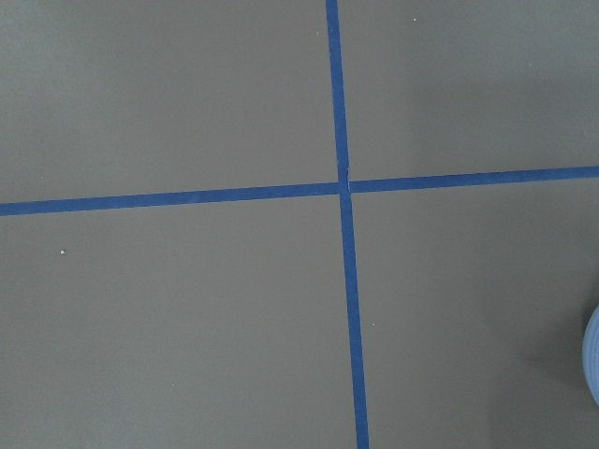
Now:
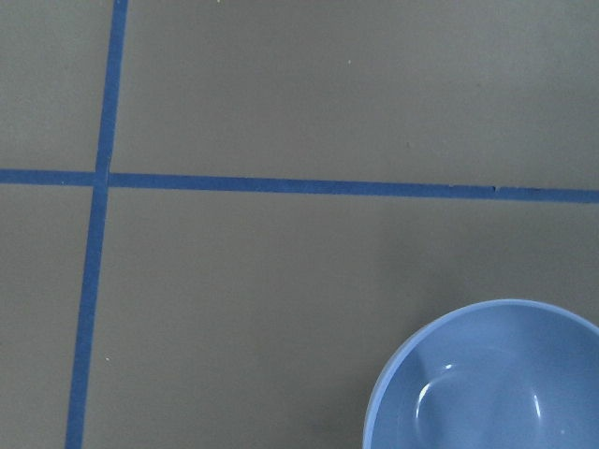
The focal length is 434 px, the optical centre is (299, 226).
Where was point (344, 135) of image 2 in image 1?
[532, 130]
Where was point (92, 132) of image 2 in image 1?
[330, 149]
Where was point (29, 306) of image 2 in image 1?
[306, 291]
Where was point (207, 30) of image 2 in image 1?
[409, 50]
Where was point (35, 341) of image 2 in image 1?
[315, 317]
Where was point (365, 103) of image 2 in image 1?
[546, 101]
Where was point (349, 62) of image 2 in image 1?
[530, 66]
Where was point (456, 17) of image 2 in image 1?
out of view
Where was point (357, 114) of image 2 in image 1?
[540, 111]
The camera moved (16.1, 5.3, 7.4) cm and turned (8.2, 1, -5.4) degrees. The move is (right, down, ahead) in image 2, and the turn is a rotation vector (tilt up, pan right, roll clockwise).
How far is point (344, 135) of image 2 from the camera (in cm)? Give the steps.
In image 1: (532, 130)
Lens distortion: small
Without the rotation = (532, 130) rotated by (-8.2, -1, 5.4) degrees = (523, 215)
Disparity in x = 523 - 344 = 179 px
Pixels from centre = 523 - 299 = 224 px
Depth = (focal length × move right - pixels from centre × move ahead) / disparity = (434 × 16.1 - 224 × 7.4) / 179 = (6987.4 - 1657.6) / 179 = 5329.8 / 179 = 29.8 cm
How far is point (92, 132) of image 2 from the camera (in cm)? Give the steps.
In image 1: (330, 149)
Lens distortion: small
Without the rotation = (330, 149) rotated by (-8.2, -1, 5.4) degrees = (326, 215)
Disparity in x = 326 - 92 = 234 px
Pixels from centre = 326 - 299 = 27 px
Depth = (focal length × move right - pixels from centre × move ahead) / disparity = (434 × 16.1 - 27 × 7.4) / 234 = (6987.4 - 199.8) / 234 = 6787.6 / 234 = 29.0 cm
